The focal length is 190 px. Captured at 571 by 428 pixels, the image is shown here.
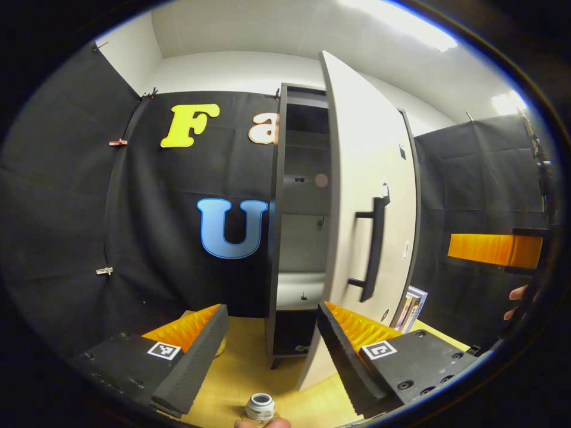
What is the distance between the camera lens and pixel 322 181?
2.284ft

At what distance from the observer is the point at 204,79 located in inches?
34.25

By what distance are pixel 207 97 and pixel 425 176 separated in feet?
4.931

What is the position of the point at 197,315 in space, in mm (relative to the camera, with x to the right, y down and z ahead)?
(-62, 84, 108)

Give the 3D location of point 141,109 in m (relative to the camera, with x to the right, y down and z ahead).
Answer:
(-0.833, -0.718, 0.716)

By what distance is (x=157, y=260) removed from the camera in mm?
738

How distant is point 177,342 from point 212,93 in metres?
1.252

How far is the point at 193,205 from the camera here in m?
0.786

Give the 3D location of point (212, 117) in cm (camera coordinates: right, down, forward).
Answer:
(-38.2, -59.3, 84.3)

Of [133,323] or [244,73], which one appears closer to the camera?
[133,323]

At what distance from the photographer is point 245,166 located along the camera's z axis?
2.791ft

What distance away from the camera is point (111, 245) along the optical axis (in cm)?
64.3

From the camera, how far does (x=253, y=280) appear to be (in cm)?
79.9

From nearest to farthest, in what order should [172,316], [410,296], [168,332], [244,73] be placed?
[168,332] → [410,296] → [172,316] → [244,73]

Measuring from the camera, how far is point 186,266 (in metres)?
0.762

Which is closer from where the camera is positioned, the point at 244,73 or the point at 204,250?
the point at 204,250

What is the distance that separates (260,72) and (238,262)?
136.0cm

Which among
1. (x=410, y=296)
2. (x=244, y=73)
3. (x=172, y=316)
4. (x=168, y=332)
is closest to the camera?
(x=168, y=332)

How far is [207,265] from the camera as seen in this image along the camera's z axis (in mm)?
779

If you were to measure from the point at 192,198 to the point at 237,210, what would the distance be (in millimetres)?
219

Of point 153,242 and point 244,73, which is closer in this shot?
point 153,242

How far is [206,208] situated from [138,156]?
1.704 feet

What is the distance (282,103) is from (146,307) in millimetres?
1188
